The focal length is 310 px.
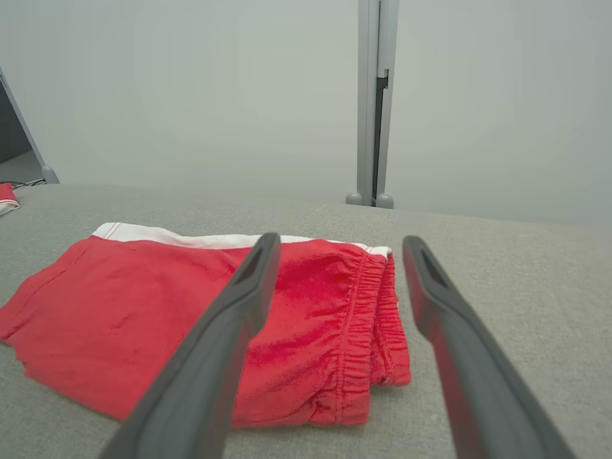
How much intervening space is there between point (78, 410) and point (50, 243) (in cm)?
23.8

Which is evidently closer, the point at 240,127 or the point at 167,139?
the point at 240,127

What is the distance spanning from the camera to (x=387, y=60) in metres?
0.54

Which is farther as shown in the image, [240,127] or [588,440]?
[240,127]

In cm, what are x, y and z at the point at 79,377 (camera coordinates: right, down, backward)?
(-12.8, 8.4, -18.8)

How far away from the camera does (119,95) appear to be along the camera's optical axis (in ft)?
2.53

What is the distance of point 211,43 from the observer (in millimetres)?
631

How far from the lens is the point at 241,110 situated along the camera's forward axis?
2.245 feet

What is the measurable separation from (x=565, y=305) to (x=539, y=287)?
0.02 m

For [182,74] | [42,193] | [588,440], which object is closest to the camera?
[588,440]

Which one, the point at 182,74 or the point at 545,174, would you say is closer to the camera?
the point at 545,174

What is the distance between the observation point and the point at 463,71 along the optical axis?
0.51 m

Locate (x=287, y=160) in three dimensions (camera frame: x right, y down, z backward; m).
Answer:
(-0.040, -0.155, -0.709)

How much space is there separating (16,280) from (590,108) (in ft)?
2.64

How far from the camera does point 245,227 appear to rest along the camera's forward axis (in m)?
0.37

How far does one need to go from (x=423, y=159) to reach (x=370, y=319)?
51.1cm

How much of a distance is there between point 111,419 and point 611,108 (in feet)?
2.45

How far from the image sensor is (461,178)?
0.60 metres

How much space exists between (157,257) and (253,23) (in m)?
0.51

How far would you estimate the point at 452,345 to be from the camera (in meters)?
0.07

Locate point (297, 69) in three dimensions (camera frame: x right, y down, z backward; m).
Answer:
(-0.016, -0.307, -0.599)

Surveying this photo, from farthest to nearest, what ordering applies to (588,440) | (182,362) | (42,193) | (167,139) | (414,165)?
(167,139), (414,165), (42,193), (588,440), (182,362)

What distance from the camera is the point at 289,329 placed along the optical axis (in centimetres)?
19.3
